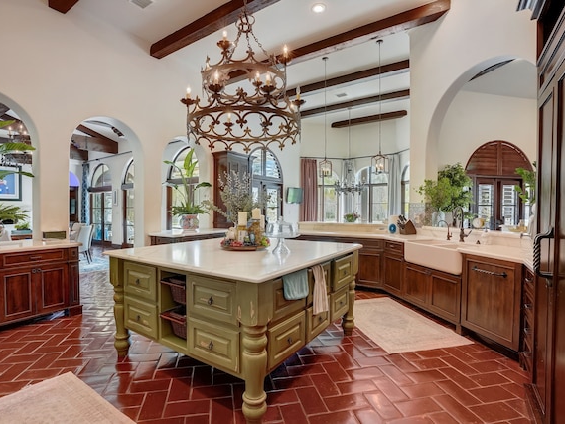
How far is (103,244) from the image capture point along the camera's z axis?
9618mm

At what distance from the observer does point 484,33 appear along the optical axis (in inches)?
145

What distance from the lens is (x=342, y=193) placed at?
1018 cm

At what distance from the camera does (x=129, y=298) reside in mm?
2494

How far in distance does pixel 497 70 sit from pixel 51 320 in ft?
25.4

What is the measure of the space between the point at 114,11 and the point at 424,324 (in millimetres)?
5616

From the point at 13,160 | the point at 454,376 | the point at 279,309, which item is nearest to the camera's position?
the point at 279,309

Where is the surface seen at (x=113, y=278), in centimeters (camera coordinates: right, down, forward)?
(-142, 56, 252)

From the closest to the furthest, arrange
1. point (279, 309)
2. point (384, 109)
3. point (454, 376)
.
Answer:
point (279, 309) < point (454, 376) < point (384, 109)

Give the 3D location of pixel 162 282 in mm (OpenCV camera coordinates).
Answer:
(-906, 529, 2273)

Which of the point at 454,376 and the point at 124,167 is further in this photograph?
the point at 124,167

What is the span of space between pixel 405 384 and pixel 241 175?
4961mm

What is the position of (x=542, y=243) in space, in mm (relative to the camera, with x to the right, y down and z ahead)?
(1424, 174, 1725)

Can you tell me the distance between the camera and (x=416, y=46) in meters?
4.88

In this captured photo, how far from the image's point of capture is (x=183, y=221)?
16.9 ft

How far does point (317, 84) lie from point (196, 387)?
6220 millimetres

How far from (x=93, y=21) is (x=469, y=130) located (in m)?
6.74

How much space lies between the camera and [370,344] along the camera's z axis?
2933 mm

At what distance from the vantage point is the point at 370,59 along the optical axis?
5691 millimetres

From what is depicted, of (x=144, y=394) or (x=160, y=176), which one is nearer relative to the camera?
(x=144, y=394)

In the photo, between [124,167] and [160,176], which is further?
[124,167]

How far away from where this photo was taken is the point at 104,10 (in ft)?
13.5

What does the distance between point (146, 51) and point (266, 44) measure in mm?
1948
